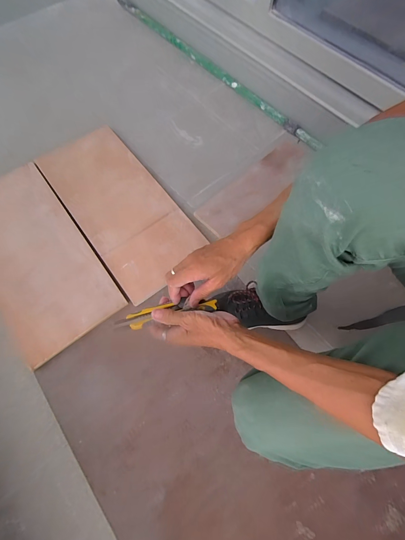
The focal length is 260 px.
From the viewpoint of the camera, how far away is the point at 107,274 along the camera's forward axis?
2.147ft

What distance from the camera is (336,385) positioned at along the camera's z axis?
11.59 inches

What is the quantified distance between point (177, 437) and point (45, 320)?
40.1 centimetres

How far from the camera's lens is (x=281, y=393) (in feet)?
1.141

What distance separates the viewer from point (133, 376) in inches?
22.73

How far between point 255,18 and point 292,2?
0.110 metres

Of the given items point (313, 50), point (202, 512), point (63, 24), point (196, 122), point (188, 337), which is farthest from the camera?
point (63, 24)

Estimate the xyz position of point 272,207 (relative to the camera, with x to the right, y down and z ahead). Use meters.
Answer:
(0.103, -0.092, 0.389)

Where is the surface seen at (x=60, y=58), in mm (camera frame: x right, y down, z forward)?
(-553, -825, 1031)

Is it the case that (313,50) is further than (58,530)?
Yes

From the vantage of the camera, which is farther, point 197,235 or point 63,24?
point 63,24

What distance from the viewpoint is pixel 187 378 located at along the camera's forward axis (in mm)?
585

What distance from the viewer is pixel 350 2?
631 mm

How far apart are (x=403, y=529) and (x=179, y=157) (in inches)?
37.56

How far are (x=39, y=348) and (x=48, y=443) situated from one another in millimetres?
195

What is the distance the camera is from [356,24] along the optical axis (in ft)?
2.164

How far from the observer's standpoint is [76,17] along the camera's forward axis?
41.06 inches

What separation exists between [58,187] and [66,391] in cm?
54.1

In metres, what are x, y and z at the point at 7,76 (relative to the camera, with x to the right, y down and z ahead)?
(-0.767, -0.760, 1.038)

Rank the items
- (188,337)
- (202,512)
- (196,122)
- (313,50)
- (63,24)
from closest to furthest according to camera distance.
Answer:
1. (188,337)
2. (202,512)
3. (313,50)
4. (196,122)
5. (63,24)

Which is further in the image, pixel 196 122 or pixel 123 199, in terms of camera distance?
pixel 196 122

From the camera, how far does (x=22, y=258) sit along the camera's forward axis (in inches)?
25.79

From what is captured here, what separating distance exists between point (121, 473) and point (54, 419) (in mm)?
179
